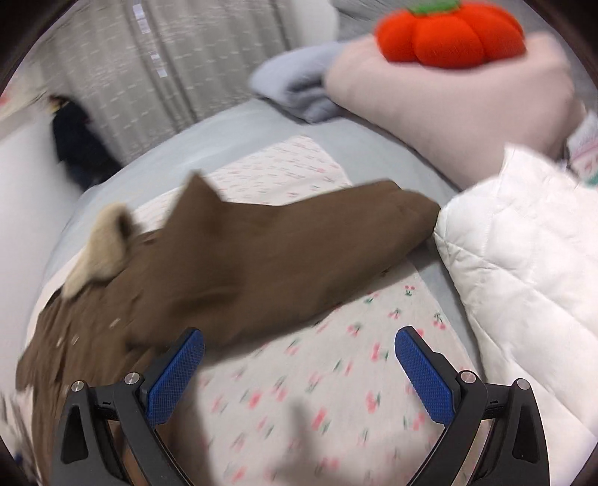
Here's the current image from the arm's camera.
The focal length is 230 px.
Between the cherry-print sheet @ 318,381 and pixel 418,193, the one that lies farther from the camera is pixel 418,193.
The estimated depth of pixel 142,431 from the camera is four centimetres.
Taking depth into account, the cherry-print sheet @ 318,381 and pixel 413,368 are eleven centimetres apart.
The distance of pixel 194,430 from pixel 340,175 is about forty centimetres.
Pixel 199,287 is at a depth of twenty-one centimetres.
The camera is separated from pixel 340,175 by thirty-six centimetres.
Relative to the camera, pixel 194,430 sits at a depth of sixteen centimetres.
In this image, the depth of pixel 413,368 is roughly nine centimetres.
